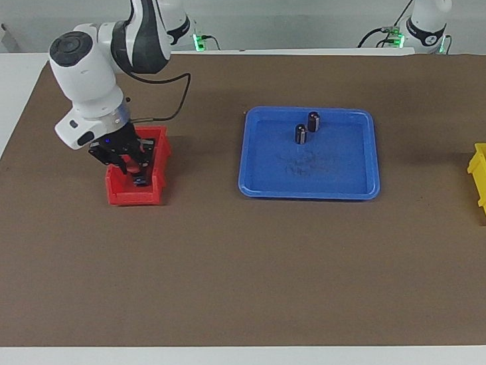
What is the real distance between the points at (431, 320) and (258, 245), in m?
0.383
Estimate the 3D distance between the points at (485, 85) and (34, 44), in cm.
198.4
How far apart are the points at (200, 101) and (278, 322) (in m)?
0.612
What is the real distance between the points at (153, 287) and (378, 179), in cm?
54.9
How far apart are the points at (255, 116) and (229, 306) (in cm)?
47.5
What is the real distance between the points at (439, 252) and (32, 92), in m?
1.141
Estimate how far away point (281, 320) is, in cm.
80.8
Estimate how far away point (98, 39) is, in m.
0.725
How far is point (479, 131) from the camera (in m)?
1.081
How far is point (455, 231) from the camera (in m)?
0.921
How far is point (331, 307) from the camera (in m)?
0.826
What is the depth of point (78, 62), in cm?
64.6
